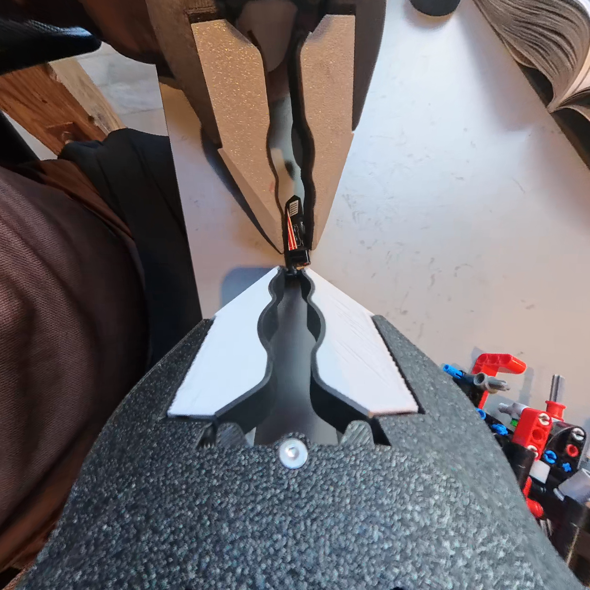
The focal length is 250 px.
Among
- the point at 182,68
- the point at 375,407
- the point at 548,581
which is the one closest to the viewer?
the point at 548,581

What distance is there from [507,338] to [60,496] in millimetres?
307

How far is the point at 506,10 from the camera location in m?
0.193

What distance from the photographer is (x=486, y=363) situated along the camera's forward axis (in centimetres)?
13.8

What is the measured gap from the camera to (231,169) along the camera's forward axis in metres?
0.121

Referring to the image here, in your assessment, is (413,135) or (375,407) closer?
(375,407)

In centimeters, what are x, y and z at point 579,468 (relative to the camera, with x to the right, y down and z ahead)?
(13.1, 8.0, 11.4)

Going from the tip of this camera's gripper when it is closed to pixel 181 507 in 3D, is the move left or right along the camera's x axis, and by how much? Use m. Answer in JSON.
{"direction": "left", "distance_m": 0.020}

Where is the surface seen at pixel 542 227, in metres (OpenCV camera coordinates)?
(0.168, -0.046, 0.168)

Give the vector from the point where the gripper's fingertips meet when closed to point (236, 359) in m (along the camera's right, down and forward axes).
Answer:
(-0.018, 0.034, -0.075)

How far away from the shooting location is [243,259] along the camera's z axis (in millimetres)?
157

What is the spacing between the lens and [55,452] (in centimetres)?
14.8

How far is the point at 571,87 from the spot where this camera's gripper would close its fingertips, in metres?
0.234

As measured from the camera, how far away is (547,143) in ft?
0.598

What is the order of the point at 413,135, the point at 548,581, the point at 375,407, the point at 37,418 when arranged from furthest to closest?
the point at 413,135 → the point at 37,418 → the point at 375,407 → the point at 548,581

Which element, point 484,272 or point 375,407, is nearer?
point 375,407

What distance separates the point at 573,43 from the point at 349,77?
184mm

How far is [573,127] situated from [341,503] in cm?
29.5

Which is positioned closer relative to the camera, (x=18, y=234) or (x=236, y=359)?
(x=236, y=359)

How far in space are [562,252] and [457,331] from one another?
9.4 cm

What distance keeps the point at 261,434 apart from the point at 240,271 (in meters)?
0.094

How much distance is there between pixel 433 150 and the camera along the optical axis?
17.9 cm

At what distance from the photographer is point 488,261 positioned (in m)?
0.162

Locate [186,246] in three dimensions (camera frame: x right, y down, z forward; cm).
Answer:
(-11.3, -5.0, 26.0)

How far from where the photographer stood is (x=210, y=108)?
10.5 centimetres

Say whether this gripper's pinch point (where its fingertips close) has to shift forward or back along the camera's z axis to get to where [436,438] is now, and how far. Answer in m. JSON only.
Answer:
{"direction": "back", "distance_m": 0.095}

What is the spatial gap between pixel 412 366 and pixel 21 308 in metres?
0.201
